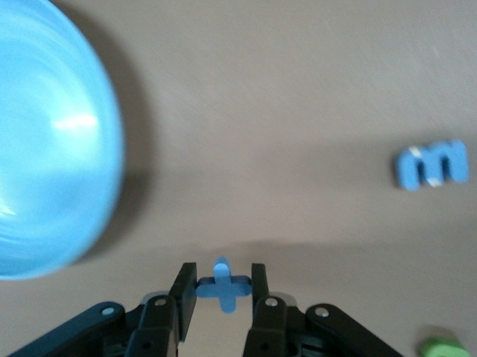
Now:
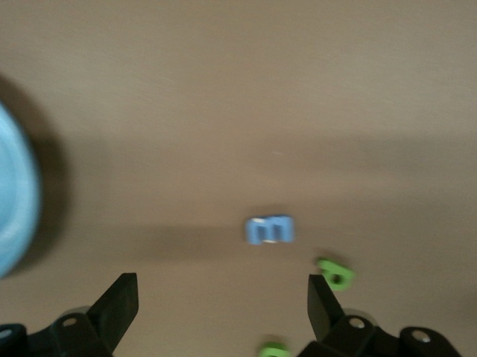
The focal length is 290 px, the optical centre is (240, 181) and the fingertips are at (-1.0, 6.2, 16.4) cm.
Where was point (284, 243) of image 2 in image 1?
[456, 185]
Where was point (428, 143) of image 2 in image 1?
out of view
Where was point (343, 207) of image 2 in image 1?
out of view
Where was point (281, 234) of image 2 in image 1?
[450, 171]
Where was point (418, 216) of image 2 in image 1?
out of view
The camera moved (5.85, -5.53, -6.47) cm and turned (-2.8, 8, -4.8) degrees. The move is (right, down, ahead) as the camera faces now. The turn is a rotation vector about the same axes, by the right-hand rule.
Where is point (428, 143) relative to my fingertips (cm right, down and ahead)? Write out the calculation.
Match in image 1: out of view, so can't triangulate
Depth ≈ 24.1 cm
Right of the camera ≈ 15.8 cm
Down from the camera ≈ -3.2 cm
Offset = (right, down, depth) - fingertips = (15.8, -3.2, 24.1) - (-1.0, 6.2, 16.4) = (16.8, -9.4, 7.7) cm
Would the fingertips close on that exact spot? no
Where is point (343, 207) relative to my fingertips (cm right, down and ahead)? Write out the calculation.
Match in image 1: out of view, so can't triangulate
Depth ≈ 25.3 cm
Right of the camera = (x - centre x) · depth / focal length = (343 - 240) · 25.3 / 290 = 9.0 cm
Down from the camera = (y - centre y) · depth / focal length = (207 - 181) · 25.3 / 290 = 2.3 cm
Offset = (right, down, depth) - fingertips = (9.0, 2.3, 25.3) - (-1.0, 6.2, 16.4) = (10.0, -3.9, 8.9) cm
Would the fingertips close on that exact spot? no
